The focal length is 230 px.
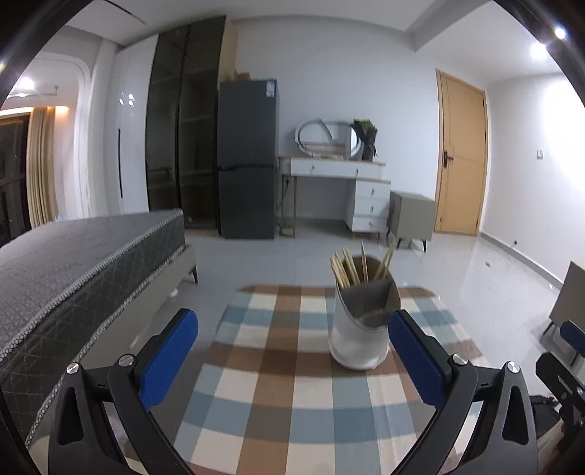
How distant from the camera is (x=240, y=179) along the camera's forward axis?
1.764m

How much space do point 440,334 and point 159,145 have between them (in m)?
2.398

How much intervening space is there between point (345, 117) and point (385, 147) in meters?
0.526

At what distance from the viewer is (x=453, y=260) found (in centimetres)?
165.5

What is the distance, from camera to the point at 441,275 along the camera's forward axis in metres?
1.405

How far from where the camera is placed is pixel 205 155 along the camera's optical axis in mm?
1777

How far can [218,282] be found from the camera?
129.5 centimetres

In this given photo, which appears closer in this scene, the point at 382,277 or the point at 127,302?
the point at 382,277

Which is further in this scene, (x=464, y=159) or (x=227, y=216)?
(x=464, y=159)

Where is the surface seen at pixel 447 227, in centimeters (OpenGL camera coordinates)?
(203.0, 28.3, -243.6)

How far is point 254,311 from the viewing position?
515 millimetres

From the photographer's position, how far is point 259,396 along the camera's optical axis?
0.299 m

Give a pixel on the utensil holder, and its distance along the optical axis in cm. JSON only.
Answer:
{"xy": [359, 320], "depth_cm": 32.2}

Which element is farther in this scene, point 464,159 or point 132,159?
point 464,159

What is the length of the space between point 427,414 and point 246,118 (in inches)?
77.14

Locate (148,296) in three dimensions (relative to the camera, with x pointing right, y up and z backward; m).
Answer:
(-0.568, -0.188, -0.754)

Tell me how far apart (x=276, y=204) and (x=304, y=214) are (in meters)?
0.445

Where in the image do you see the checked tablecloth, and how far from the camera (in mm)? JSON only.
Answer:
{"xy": [256, 395], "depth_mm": 302}

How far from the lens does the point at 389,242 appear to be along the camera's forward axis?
2.025 meters
